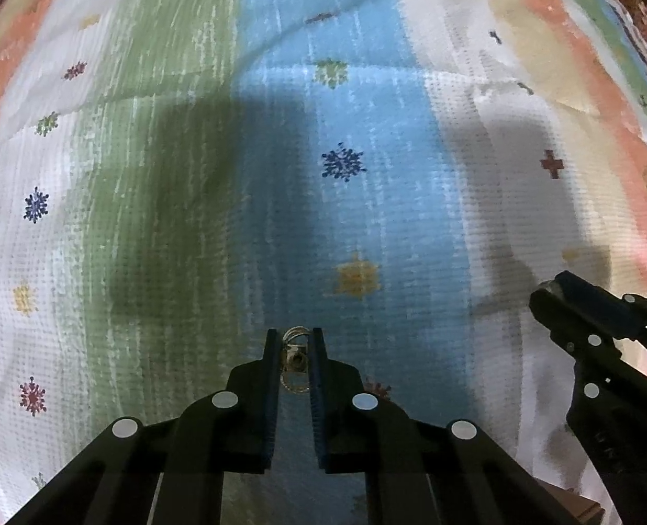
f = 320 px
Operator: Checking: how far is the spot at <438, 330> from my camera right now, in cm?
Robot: ~14.8 centimetres
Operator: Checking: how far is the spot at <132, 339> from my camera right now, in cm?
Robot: ~12.9 centimetres
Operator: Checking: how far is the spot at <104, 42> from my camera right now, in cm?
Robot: ~15.9 centimetres
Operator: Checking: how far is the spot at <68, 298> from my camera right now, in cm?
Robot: ~12.8 centimetres
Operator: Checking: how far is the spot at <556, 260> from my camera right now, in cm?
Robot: ~15.8 centimetres
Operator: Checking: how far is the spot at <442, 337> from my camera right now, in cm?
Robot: ~14.7 centimetres
